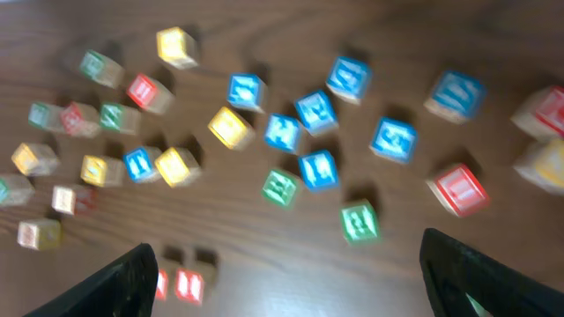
Q1. Project the centers of the yellow-topped cube seen at (227, 126) and the wooden block seen at (33, 158) onto the image's horizontal axis. Which end of the resulting interval, left or right, comes from the yellow-topped cube seen at (227, 126)? Return JSON.
A1. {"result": "right"}

Q2. Interpolating halfway from the yellow-topped cube seen at (227, 126) toward the wooden block seen at (33, 158), is the new point to the right or left of where you started? Return JSON.
A2. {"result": "left"}

